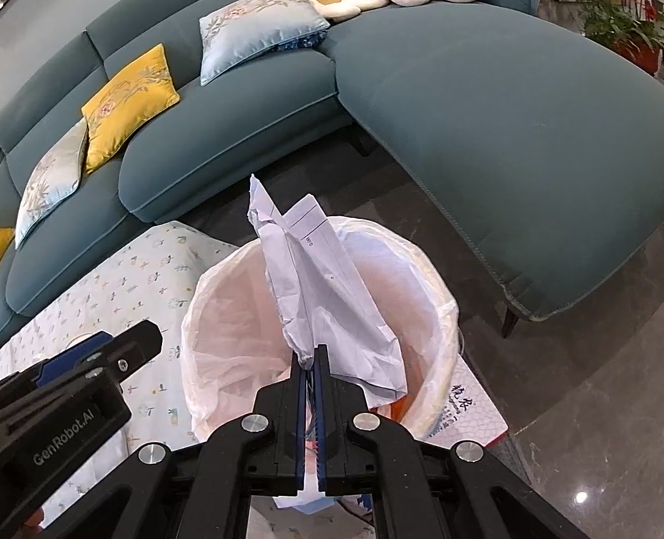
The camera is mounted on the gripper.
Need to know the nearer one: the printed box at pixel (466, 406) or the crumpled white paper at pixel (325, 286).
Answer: crumpled white paper
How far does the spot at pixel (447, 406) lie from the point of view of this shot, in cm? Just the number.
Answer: 43.0
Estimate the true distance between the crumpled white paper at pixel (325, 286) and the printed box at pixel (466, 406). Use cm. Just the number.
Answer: 39.8
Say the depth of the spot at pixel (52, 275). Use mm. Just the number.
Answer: 796
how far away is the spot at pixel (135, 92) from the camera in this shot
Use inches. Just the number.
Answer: 32.3
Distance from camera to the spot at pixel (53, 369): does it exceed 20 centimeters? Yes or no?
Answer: No
